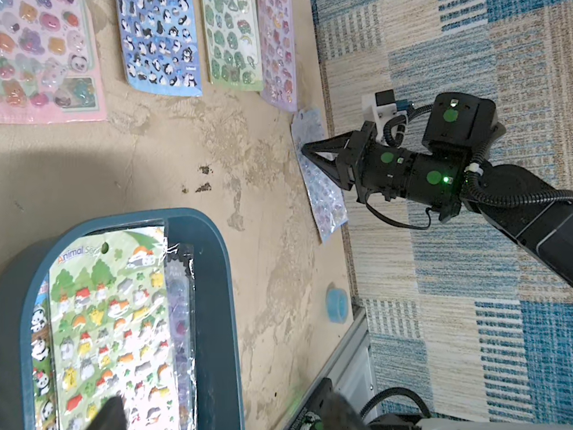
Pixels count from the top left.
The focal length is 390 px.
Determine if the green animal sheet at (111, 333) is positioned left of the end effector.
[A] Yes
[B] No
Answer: A
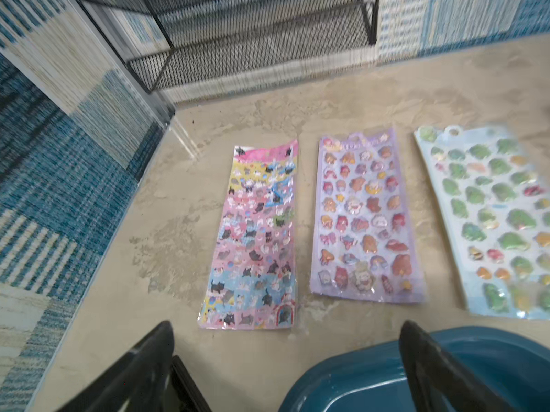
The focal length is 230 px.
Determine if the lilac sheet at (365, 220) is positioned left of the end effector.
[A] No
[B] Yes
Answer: A
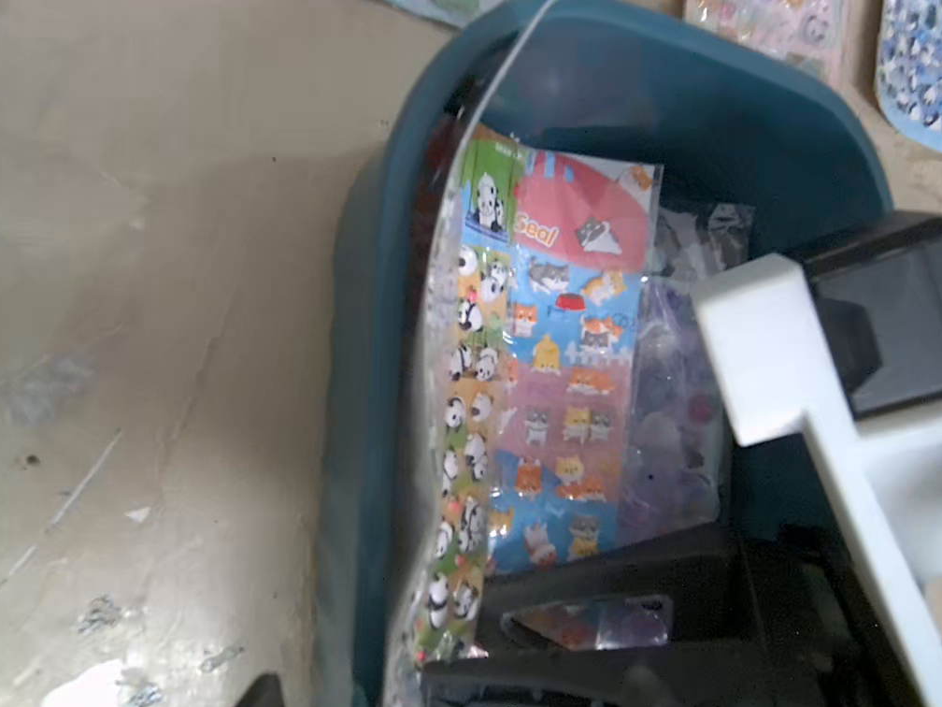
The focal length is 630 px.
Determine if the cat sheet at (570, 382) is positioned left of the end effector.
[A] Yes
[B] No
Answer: B
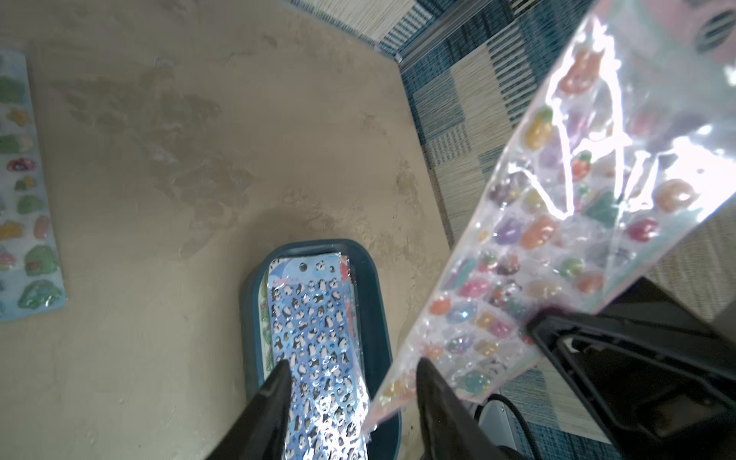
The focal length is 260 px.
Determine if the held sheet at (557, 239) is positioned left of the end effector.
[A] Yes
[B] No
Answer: B
